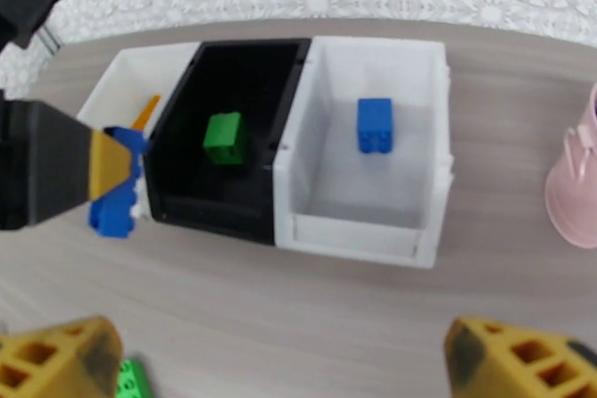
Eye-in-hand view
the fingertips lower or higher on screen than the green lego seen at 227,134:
lower
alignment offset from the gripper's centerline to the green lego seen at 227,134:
left 6 cm / down 5 cm
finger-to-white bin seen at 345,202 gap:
23 cm
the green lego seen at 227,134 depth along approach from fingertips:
26 cm
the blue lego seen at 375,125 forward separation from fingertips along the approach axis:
24 cm
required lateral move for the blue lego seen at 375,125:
right
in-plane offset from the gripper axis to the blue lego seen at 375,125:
right 7 cm / down 3 cm
